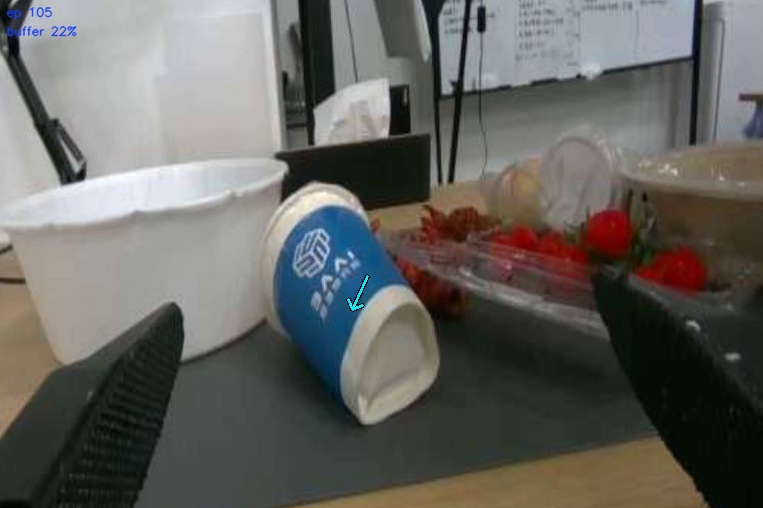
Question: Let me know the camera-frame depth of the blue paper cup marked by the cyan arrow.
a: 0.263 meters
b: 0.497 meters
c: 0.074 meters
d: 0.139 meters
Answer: a

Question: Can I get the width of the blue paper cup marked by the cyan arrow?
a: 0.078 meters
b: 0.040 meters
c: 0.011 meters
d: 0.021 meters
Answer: a

